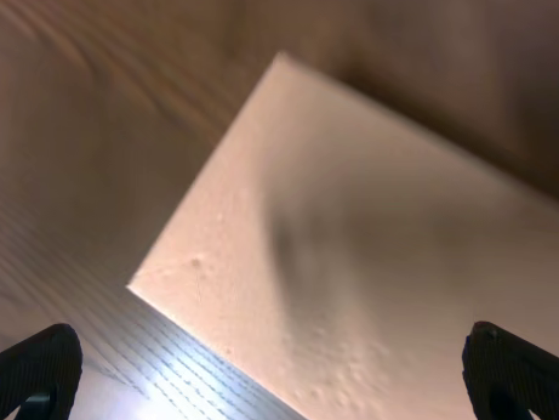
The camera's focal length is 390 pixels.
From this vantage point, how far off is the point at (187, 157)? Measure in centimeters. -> 29.7 centimeters
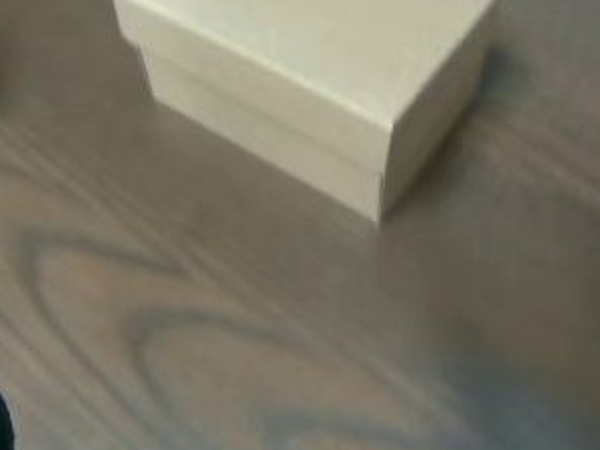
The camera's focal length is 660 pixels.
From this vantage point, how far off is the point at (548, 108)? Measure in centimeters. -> 46.5 centimeters
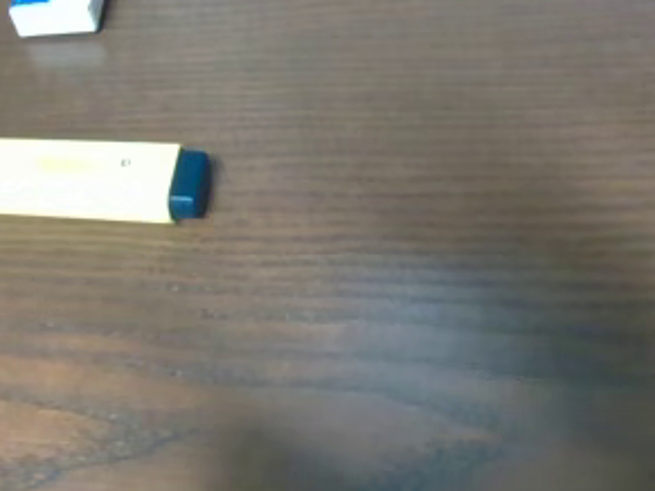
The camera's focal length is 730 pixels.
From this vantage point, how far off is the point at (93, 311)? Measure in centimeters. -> 21.0 centimeters
